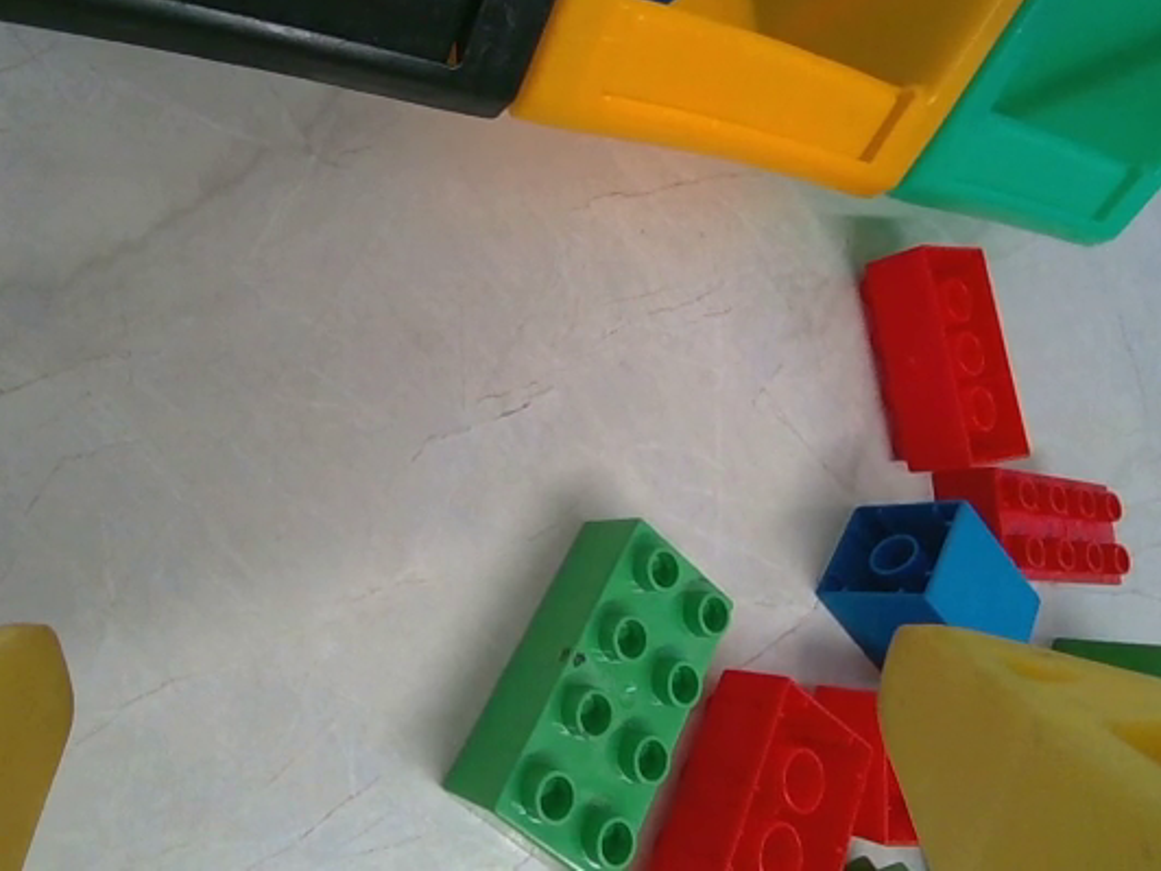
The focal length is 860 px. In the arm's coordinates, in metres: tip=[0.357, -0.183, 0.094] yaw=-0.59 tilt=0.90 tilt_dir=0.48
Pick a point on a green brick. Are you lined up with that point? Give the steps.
Green brick: at (570, 749)
Going straight down, the gripper lands at: (263, 653)
Gap right in the image ≈ 0.053 m
Gap up in the image ≈ -0.018 m
Image right, in the arm's axes = (cos(yaw), sin(yaw)) = (cos(-0.59), sin(-0.59)) = (0.831, -0.556)
Image up, in the arm's axes = (-sin(yaw), cos(yaw)) = (0.556, 0.831)
Move = gap right × image right + gap up × image up = 0.053 × (0.831, -0.556) + (-0.018) × (0.556, 0.831) = (0.034, -0.044) m
Target = tip + move = (0.357, -0.183) + (0.034, -0.044) = (0.391, -0.227) m
Length of the move = √(0.034² + (-0.044)²) = 0.056 m
Lined up (within 0.02 m)? 0.056 ≥ 0.02, so no
